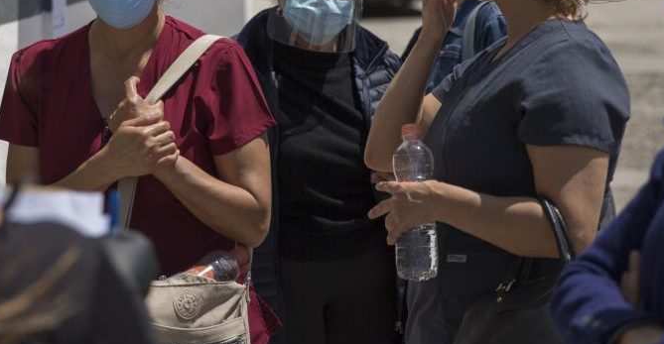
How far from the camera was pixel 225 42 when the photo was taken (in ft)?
10.7

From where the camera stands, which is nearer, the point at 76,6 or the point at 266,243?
the point at 266,243

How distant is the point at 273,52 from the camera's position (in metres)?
3.87

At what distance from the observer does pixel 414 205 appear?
297 cm

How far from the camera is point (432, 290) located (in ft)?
10.5

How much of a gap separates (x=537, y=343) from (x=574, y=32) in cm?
71

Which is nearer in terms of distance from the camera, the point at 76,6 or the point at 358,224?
the point at 358,224

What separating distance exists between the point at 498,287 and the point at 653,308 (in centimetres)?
95

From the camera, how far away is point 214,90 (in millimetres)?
3177

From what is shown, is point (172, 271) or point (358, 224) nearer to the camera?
point (172, 271)

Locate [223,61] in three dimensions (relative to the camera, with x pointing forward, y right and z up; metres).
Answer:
(3.21, -0.26, 0.27)

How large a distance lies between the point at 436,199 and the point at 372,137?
2.06 ft

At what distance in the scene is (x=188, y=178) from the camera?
9.92 ft

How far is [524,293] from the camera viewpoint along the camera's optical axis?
2.96 meters

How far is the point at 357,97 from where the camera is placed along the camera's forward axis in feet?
12.6

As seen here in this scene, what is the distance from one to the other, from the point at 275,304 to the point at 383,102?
0.66m

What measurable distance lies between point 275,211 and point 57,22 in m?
2.69

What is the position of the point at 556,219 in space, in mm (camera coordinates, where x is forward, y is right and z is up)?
(2890, 484, -103)

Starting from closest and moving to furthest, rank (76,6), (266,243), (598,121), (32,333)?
(32,333) < (598,121) < (266,243) < (76,6)

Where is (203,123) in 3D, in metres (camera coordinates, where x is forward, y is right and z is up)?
(3.16, -0.30, 0.12)

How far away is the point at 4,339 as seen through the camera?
146 centimetres

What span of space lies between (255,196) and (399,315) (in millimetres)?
832

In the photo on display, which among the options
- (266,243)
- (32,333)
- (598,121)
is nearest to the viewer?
(32,333)
